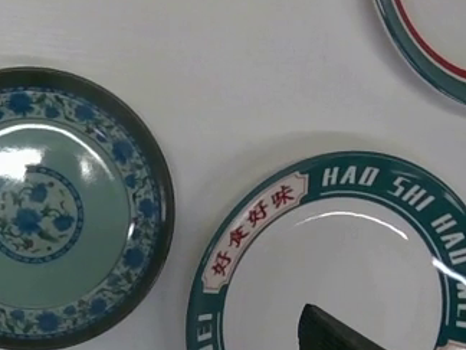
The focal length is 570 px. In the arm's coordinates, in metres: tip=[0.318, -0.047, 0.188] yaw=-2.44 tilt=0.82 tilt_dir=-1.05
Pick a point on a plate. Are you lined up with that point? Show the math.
Plate: pixel (32, 198)
Where the gripper would land, going straight down: (87, 254)
Gap right in the picture ≈ -0.030 m
Gap up in the picture ≈ 0.031 m
Picture right, in the arm's axes = (cos(yaw), sin(yaw)) = (cos(-2.44), sin(-2.44)) = (-0.764, -0.645)
Picture up, in the arm's axes = (-sin(yaw), cos(yaw)) = (0.645, -0.764)
Move = gap right · picture right + gap up · picture up = -0.030 · (-0.764, -0.645) + 0.031 · (0.645, -0.764) = (0.043, -0.004) m
Target = tip + move = (0.318, -0.047) + (0.043, -0.004) = (0.361, -0.051) m
Length of the move = √(0.043² + (-0.004)²) = 0.043 m
Lined up (within 0.02 m)? 0.043 ≥ 0.02, so no
